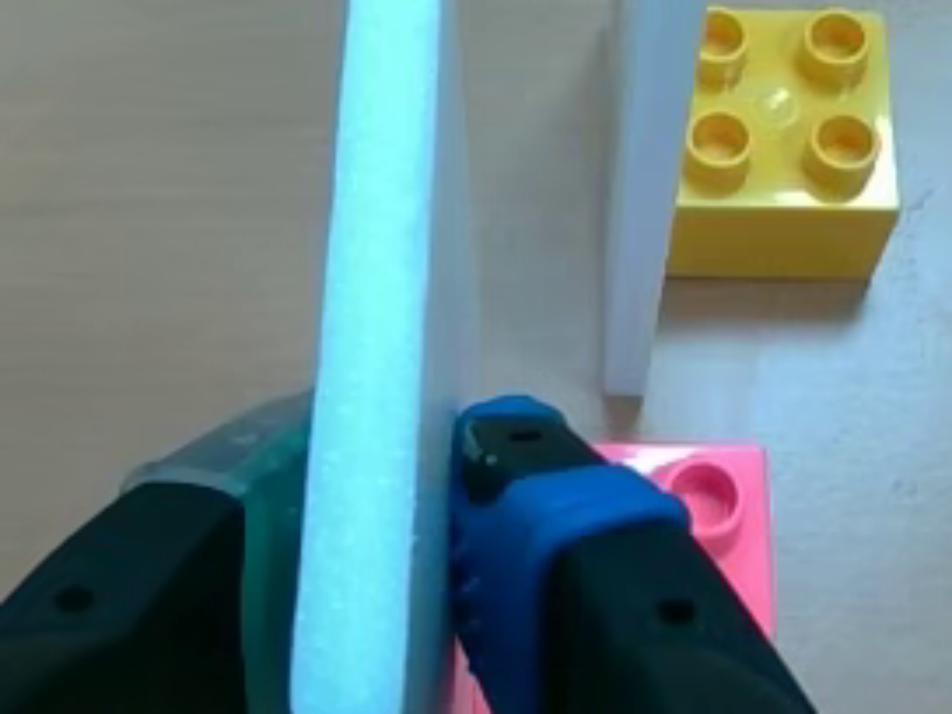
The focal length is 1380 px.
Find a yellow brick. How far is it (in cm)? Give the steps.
Position in the image: (789, 145)
Edges: (781, 277), (788, 11)
Size in the image = √((788 - 781)² + (277 - 11)²) = 266 px
Physical size ≈ 3.6 cm
Distance from the camera = focal length · physical size / size in the image = 1380 · 3.6 / 266 = 18.7 cm
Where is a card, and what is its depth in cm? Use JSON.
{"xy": [383, 320], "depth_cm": 9.5}
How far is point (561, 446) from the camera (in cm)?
11.4
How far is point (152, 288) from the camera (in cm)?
20.9
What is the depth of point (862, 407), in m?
0.19
